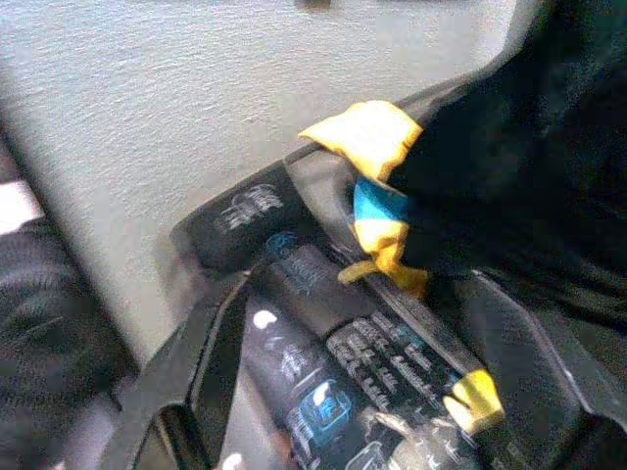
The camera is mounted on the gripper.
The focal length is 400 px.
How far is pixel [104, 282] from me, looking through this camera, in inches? 15.9 in
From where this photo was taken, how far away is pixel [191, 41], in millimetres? 344 mm
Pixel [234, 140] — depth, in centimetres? 41.1 cm
